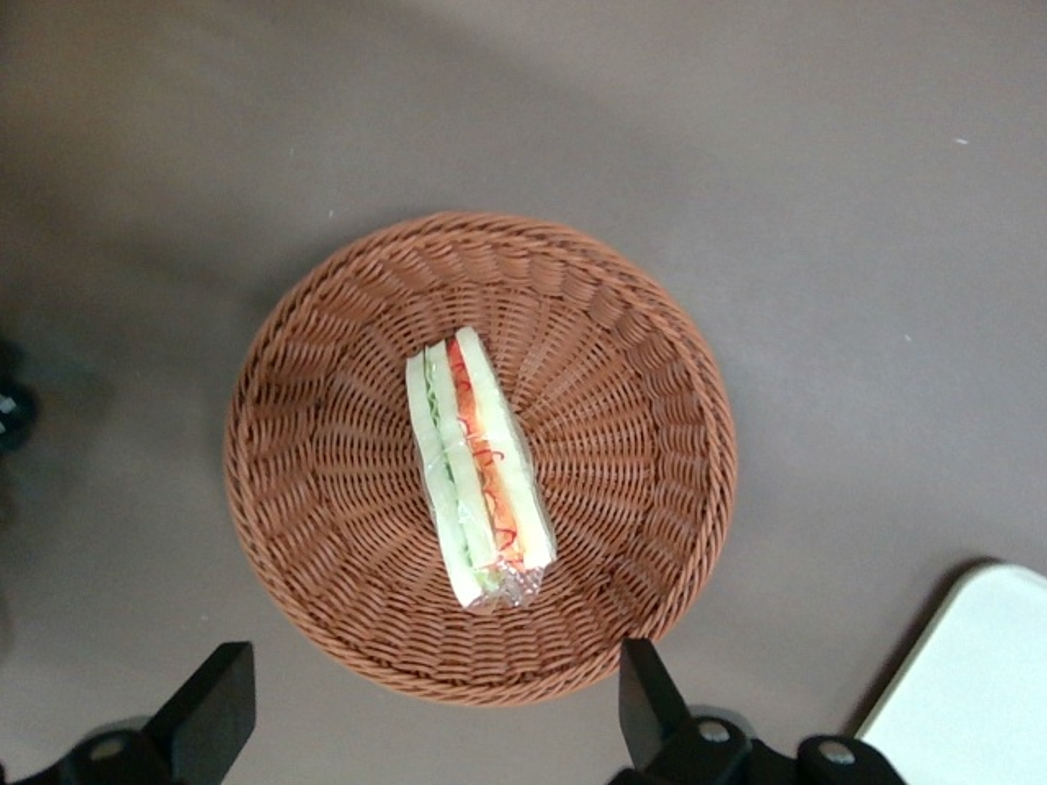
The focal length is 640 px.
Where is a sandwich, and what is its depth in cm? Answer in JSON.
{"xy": [478, 475], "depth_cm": 31.5}
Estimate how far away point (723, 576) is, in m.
0.432
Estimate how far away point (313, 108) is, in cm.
37.7
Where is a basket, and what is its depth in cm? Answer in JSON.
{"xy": [329, 475], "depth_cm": 40.4}
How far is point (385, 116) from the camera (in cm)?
37.7
